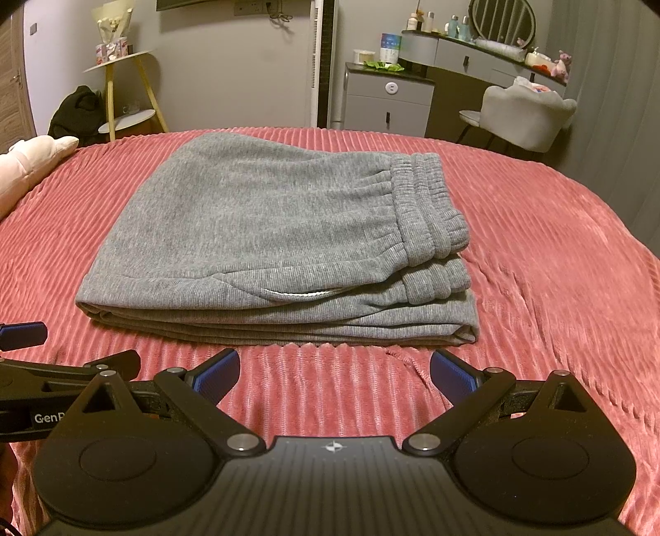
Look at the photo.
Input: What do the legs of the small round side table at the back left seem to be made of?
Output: They seem to be made of light-coloured wood.
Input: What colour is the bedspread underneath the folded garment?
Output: Pinkish red
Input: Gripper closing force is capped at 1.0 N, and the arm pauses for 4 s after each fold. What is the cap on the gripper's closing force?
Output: 1.0 N
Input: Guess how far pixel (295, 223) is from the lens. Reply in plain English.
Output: Seen from the camera, pixel (295, 223) lies at a depth of 25 centimeters.
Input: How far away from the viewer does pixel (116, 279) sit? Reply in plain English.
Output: The range from the camera to pixel (116, 279) is 19 centimeters.
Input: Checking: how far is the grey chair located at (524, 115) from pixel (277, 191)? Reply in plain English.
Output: Straight-line distance, the grey chair located at (524, 115) to pixel (277, 191): 127 centimeters.
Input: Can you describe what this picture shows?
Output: A gripper with two jaws faces a folded grey garment on a pink ribbed bedspread, with a side table, a dressing table and a chair in the room behind.
